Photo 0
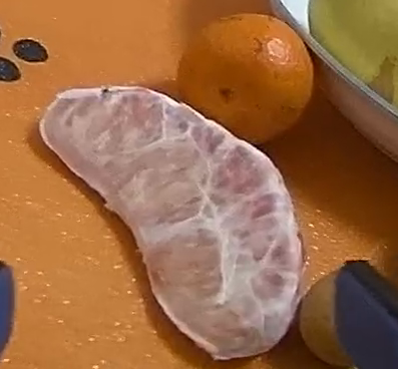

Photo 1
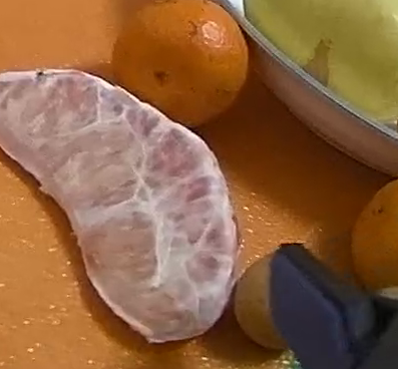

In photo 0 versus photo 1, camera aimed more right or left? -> left
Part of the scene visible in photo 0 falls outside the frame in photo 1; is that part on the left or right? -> left
